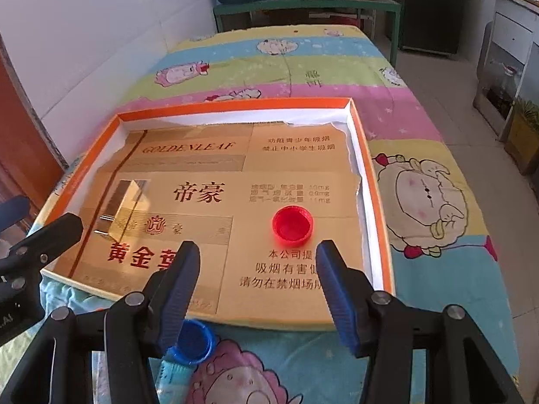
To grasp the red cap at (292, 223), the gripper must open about 3 cm.
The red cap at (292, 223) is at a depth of 20 cm.
